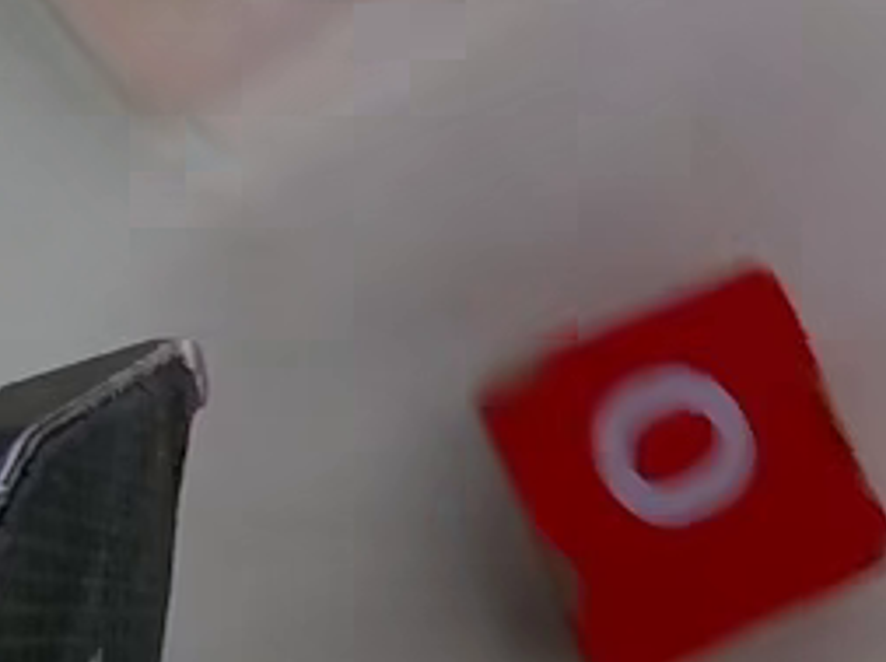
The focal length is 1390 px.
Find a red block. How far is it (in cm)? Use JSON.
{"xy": [684, 467], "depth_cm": 11.7}
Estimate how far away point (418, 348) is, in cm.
12.5
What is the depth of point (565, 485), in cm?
11.7
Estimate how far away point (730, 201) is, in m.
0.13
